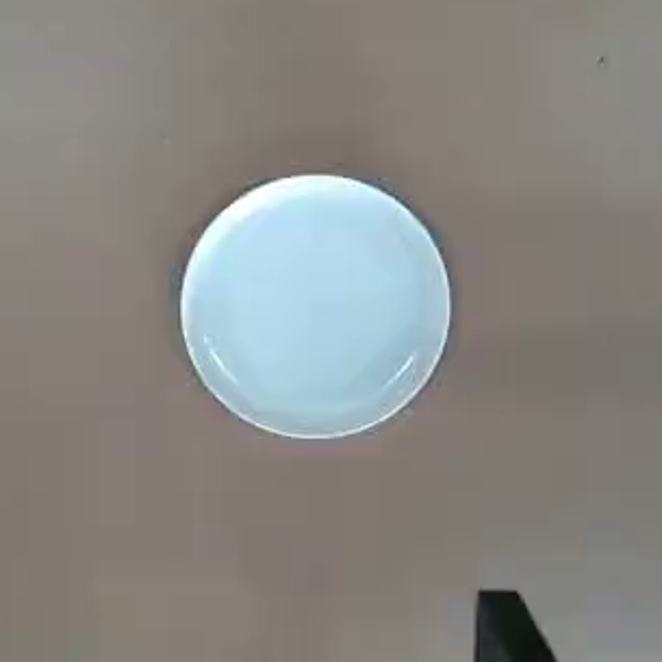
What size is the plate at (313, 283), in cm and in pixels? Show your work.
Real size ≈ 18.8 cm
Edges: (181, 307), (450, 307)
Size in the image = 450 - 181 = 269 px
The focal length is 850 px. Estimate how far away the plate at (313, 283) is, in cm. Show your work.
Depth = focal length * real size / size in the image = 850 * 18.8 / 269 = 59.4 cm
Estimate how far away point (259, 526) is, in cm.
64.2
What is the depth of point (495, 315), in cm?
60.6
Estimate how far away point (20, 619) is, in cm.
66.0
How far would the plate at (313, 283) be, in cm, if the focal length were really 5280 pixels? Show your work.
Depth = focal length * real size / size in the image = 5280 * 18.8 / 269 = 369.0 cm
